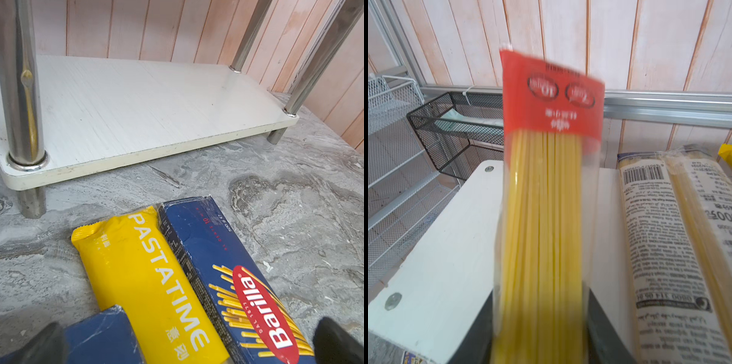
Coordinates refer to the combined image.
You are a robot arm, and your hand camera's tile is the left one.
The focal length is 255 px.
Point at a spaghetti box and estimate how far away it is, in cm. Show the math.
Location: (245, 300)
Edge pixels: (213, 323), (273, 290)
Size in the image = sqrt((273 - 213)^2 + (323 - 290)^2) = 68 px
Real size: about 6.3 cm
Depth = focal length * real size / size in the image = 255 * 6.3 / 68 = 23.6 cm
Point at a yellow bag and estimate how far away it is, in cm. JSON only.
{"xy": [156, 280], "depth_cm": 21.8}
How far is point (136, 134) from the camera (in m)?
0.290
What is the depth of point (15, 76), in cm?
16.3
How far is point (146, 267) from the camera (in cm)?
22.4
